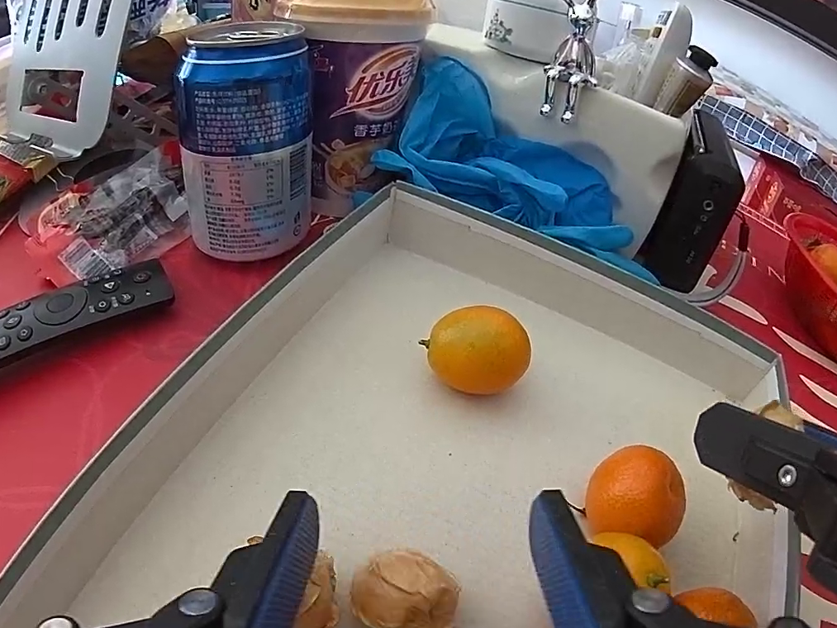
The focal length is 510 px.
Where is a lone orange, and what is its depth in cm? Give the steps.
Pixel: (477, 348)
Endpoints: (430, 366), (528, 336)
Span in pixels = √((528 - 430)² + (366 - 336)²) = 102 px
Actual span ≈ 3.7 cm
Depth = focal length × actual span / span in pixels = 510 × 3.7 / 102 = 18.5 cm
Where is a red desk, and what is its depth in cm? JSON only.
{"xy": [22, 439], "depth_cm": 15.4}
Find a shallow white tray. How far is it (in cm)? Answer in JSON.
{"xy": [303, 275], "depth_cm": 18.8}
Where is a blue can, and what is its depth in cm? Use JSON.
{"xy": [244, 144], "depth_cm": 18.7}
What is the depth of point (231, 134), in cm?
18.3
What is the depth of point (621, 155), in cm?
23.2
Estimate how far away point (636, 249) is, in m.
0.27
